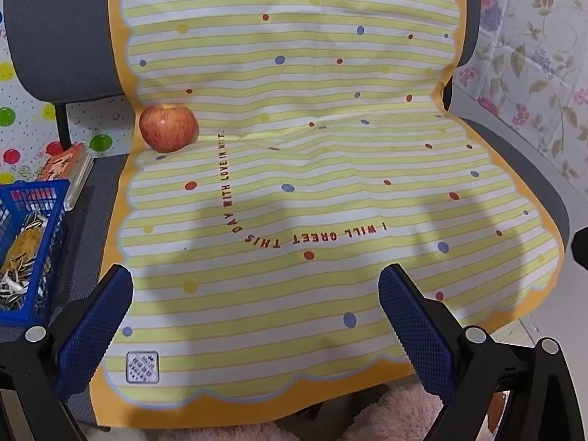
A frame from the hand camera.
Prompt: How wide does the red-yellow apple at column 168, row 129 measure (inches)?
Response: 3.4 in.

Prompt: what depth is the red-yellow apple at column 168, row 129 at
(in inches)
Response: 16.1 in.

